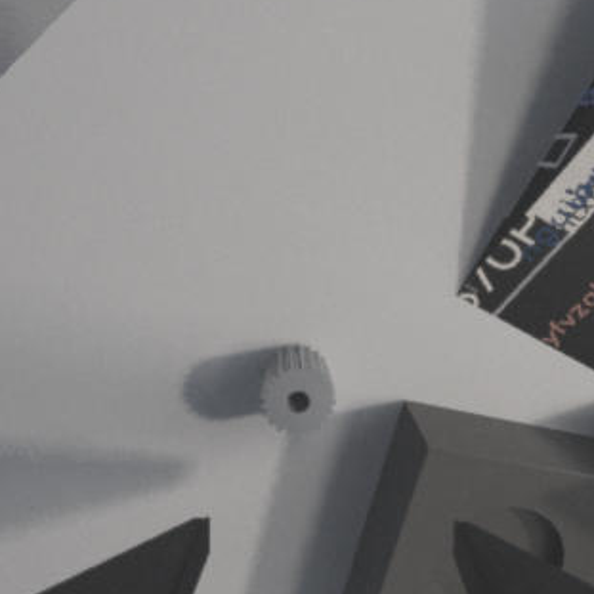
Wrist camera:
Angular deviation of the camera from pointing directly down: 17°
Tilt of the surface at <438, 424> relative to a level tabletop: 90°
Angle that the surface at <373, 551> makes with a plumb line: 0°
